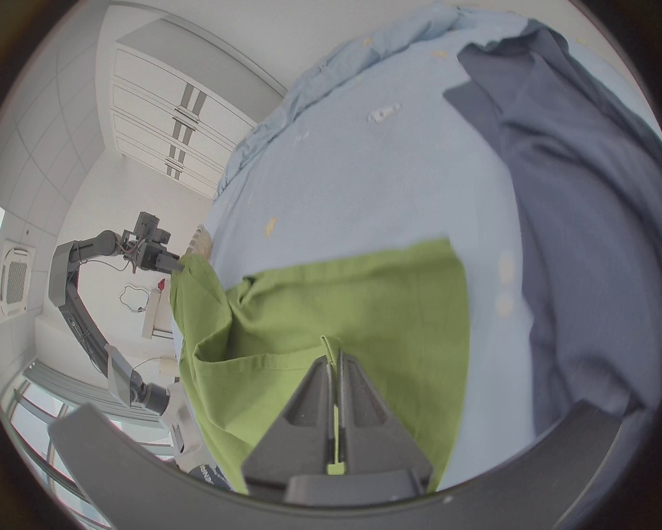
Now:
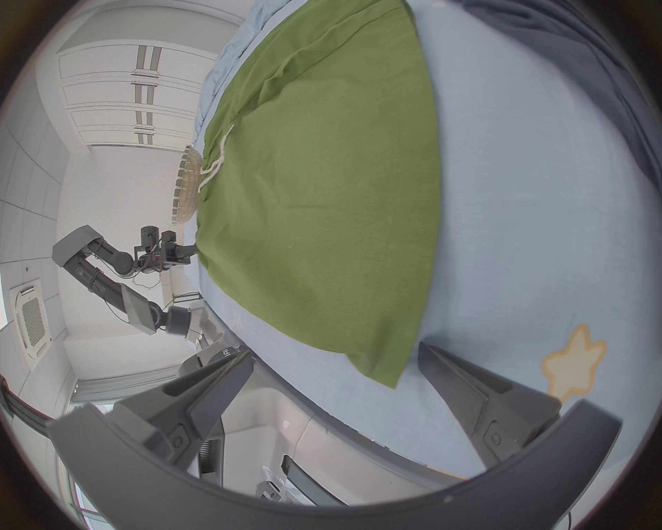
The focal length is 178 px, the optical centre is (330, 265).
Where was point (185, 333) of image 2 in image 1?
[161, 413]
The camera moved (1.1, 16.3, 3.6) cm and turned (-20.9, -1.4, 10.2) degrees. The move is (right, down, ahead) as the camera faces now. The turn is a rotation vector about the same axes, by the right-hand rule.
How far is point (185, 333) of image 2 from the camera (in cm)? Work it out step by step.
Same point in image 1: (161, 413)
Lens distortion: too large to triangulate
Depth by eye ≈ 39.2 cm
